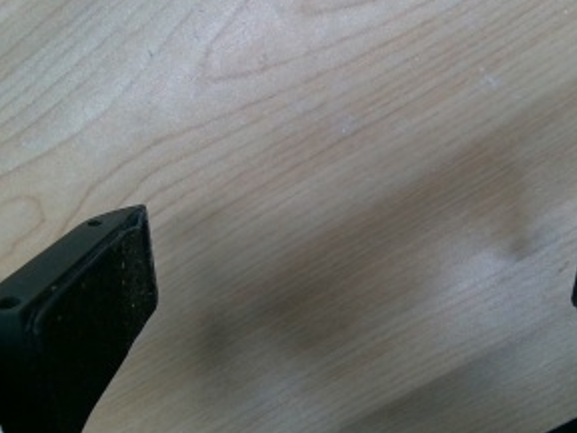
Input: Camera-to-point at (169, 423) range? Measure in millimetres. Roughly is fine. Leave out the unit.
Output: 134
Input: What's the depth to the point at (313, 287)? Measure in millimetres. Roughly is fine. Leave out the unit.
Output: 118
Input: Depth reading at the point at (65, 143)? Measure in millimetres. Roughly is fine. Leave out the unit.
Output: 118
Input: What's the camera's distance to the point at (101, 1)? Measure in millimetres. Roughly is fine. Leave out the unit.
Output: 109
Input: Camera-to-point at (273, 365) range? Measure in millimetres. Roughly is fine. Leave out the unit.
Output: 125
